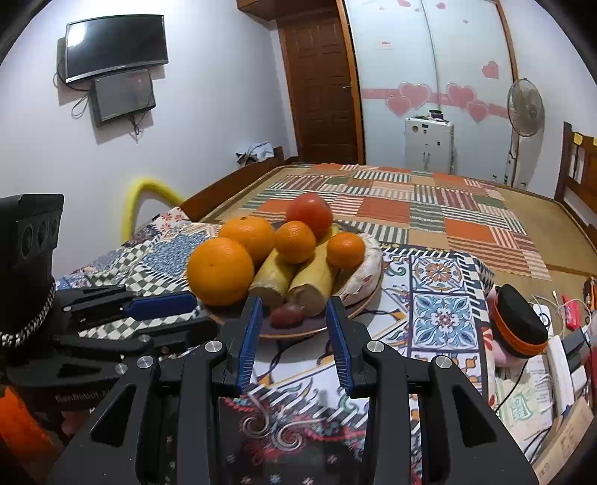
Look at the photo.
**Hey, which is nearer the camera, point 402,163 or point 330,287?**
Point 330,287

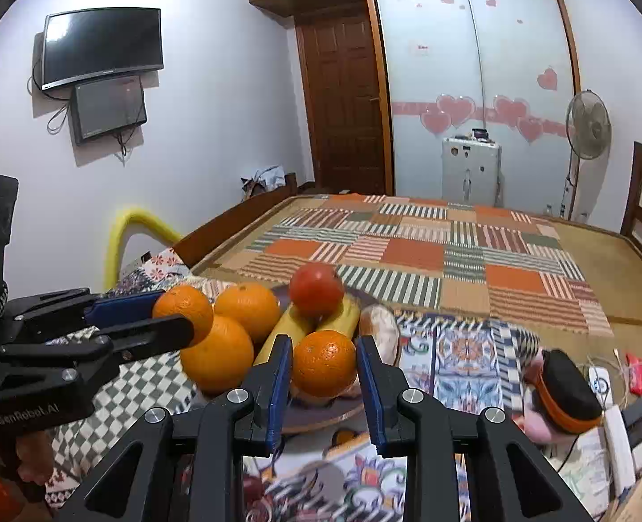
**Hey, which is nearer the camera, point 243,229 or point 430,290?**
Point 430,290

